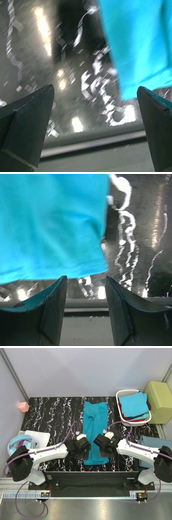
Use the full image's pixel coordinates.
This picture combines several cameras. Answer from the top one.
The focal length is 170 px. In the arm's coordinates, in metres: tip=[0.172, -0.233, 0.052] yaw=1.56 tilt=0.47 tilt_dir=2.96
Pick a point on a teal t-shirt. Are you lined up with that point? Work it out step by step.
Teal t-shirt: pixel (166, 21)
Spot straight below the gripper: (92, 71)
Gap right in the image ≈ 0.066 m
Gap up in the image ≈ 0.058 m
Image right, in the arm's axes = (cos(yaw), sin(yaw)) = (cos(1.56), sin(1.56)) = (0.011, 1.000)
Image up, in the arm's axes = (-sin(yaw), cos(yaw)) = (-1.000, 0.011)
Move = gap right · image right + gap up · image up = 0.066 · (0.011, 1.000) + 0.058 · (-1.000, 0.011) = (-0.057, 0.067) m
Target = tip + move = (0.172, -0.233) + (-0.057, 0.067) = (0.115, -0.166) m
Distance to move = √((-0.057)² + 0.067²) = 0.088 m
Lined up (within 0.02 m)? 0.088 ≥ 0.02, so no
